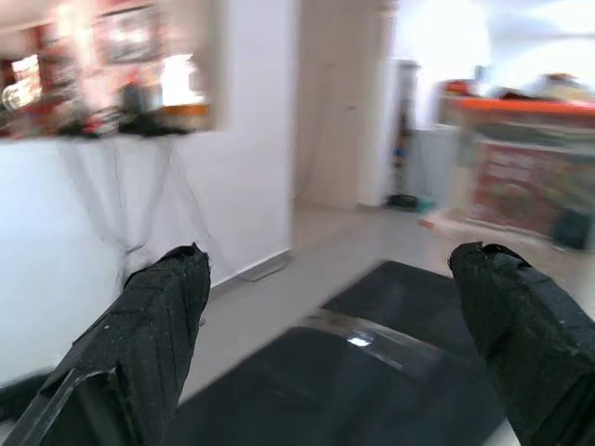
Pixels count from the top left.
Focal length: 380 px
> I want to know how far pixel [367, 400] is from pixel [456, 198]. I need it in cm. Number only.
65.7
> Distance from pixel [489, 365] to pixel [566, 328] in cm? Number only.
2.4
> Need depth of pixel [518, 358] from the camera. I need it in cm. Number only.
7.3
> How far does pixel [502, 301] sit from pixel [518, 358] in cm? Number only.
1.1
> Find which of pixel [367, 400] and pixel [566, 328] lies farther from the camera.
pixel [367, 400]
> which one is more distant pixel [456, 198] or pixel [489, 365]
pixel [456, 198]
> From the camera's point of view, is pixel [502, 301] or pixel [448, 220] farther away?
pixel [448, 220]
